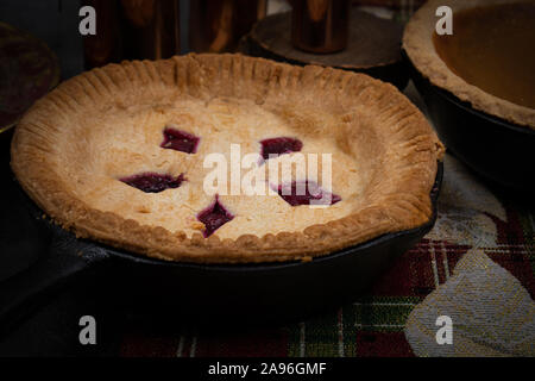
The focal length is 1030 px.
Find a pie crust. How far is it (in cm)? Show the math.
Position in the image: (219, 116)
Endpoints: (12, 151), (440, 158)
Apparent size = sqrt((440 - 12)^2 + (158 - 151)^2) = 428 px
True size ≈ 26.3 cm
Depth = focal length * true size / apparent size = 1030 * 26.3 / 428 = 63.3 cm
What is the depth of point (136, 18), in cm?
71.3
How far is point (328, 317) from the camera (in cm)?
58.7
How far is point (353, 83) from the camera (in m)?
0.673
